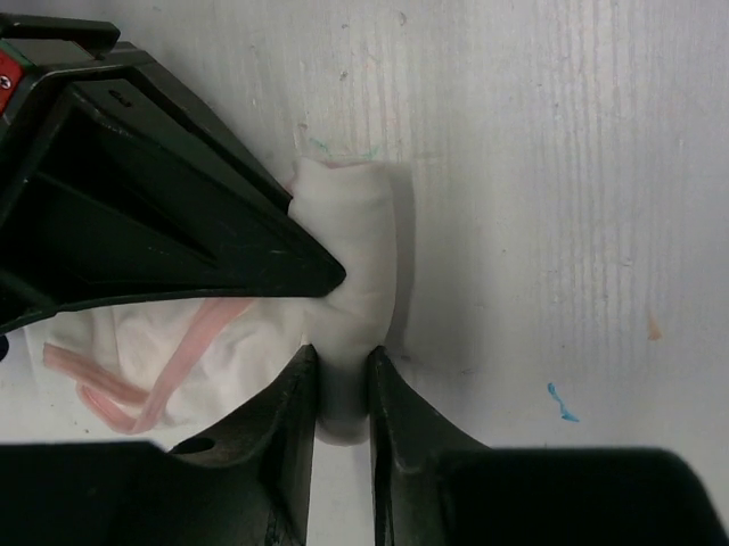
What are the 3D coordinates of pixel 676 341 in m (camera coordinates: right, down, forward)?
(0.092, 0.020, 0.133)

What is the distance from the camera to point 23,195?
104 millimetres

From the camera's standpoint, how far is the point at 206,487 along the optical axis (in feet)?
0.14

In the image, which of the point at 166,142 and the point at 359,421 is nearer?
the point at 166,142

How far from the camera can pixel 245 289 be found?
0.13m

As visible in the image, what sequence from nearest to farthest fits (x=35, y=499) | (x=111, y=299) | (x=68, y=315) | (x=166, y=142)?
(x=35, y=499), (x=166, y=142), (x=111, y=299), (x=68, y=315)

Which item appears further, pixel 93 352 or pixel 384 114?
pixel 93 352

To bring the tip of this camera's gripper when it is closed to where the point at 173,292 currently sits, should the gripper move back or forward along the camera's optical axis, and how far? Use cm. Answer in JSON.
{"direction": "back", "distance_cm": 1.8}

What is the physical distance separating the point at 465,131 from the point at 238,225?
7.2cm

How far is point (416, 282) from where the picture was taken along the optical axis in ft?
0.48

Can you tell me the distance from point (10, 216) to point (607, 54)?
158 millimetres

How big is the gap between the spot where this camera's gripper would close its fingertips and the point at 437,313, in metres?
0.03

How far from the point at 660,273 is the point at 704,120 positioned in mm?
43

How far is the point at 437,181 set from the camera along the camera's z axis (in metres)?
0.14

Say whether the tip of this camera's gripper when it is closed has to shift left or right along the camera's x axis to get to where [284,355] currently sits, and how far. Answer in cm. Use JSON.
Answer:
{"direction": "left", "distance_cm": 2.2}

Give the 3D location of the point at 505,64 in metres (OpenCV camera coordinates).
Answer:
(0.038, -0.060, 0.125)

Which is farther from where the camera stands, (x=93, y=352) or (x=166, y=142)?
(x=93, y=352)

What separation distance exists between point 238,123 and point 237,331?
0.07 metres

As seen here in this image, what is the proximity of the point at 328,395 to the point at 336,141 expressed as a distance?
80 mm

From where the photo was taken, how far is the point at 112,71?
0.11 m

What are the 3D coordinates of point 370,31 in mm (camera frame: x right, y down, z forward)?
(0, -73, 131)

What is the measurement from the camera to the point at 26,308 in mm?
122

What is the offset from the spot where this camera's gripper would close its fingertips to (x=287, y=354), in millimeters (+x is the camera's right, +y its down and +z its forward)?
(-21, 2, 5)

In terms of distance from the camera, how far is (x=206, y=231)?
0.12m

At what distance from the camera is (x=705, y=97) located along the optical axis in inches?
4.56

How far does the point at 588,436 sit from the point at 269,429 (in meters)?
0.12

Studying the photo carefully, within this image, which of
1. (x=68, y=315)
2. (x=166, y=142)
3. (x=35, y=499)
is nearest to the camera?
(x=35, y=499)
